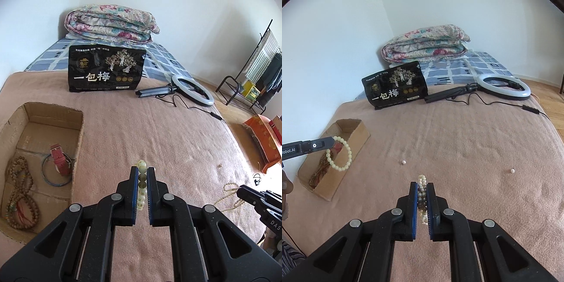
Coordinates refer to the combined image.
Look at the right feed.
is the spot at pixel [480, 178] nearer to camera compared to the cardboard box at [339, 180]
Yes.
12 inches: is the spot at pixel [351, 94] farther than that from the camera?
Yes.
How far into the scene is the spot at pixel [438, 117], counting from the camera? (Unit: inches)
Around 15.8 inches.
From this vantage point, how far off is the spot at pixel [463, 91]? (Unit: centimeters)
Around 46.1 centimeters.
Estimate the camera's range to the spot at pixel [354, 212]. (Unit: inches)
Around 9.3 inches.
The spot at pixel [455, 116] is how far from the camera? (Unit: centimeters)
Around 38.7 centimeters.
